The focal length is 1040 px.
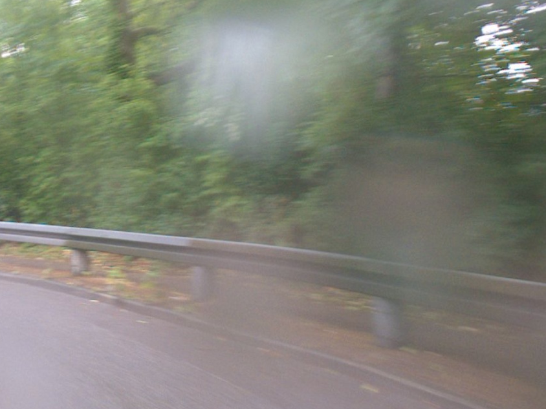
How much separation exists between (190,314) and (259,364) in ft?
9.23

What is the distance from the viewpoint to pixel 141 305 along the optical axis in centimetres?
1272

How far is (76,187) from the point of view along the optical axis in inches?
843

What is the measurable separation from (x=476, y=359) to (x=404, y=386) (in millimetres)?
834

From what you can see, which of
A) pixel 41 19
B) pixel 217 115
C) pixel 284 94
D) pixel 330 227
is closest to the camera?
pixel 330 227

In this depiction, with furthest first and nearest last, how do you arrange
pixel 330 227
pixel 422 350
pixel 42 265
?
pixel 42 265
pixel 330 227
pixel 422 350

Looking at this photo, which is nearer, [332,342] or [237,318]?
[332,342]

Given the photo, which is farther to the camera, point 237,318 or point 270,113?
point 270,113

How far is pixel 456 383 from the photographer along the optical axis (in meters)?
7.53

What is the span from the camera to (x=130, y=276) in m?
15.5

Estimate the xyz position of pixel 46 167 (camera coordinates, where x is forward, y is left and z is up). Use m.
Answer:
(21.60, 4.74, 0.75)

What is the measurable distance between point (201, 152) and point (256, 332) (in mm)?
7384

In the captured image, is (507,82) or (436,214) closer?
(436,214)

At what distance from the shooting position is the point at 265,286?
575 inches

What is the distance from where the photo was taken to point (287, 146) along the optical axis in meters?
15.3

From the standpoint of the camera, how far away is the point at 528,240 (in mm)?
12587

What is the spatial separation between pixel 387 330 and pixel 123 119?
10.1 m

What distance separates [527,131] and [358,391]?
8249 millimetres

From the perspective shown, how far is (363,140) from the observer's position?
44.5 feet

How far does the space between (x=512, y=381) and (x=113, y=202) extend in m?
13.7

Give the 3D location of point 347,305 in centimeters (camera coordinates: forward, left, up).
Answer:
(1252, -86, -113)

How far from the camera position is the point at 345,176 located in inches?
597

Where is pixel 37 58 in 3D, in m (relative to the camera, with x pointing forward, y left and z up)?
(24.74, 5.68, 3.37)
